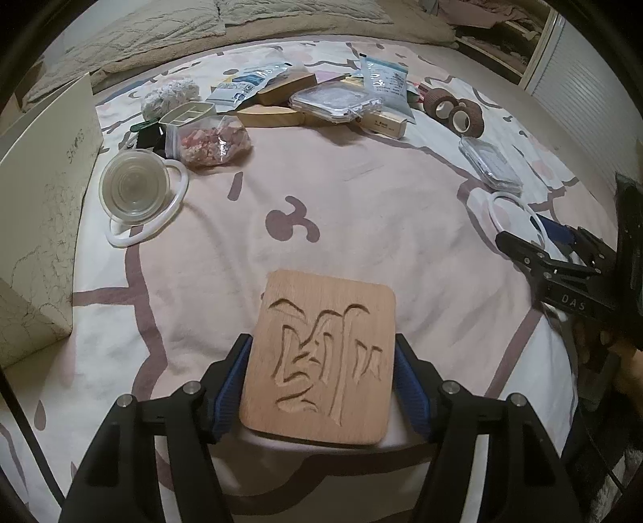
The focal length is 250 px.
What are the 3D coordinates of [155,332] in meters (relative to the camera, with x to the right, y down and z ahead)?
(-0.087, 0.030, 0.107)

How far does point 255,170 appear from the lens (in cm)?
16.5

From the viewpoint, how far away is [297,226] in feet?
0.468

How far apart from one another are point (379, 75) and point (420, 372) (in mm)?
292

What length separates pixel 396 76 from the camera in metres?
0.208

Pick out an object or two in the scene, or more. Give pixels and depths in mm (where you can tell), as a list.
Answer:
- carved wooden board (321, 358): 96 mm
- white shoe box (44, 213)
- white ring (156, 230)

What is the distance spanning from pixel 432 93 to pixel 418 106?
0.101 ft

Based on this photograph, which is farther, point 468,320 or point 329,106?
point 329,106

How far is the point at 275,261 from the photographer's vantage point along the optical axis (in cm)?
13.1

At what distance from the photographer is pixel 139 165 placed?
0.397 feet

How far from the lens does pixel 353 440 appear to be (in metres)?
0.082

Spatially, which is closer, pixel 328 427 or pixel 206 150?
pixel 328 427

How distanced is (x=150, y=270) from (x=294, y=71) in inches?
9.84

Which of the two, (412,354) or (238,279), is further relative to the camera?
(238,279)

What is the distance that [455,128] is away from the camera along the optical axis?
0.232m

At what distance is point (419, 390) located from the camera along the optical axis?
0.246 feet

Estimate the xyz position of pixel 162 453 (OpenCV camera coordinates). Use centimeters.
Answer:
(-7.4, 8.4, 7.6)

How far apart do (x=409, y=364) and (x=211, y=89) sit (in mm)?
338
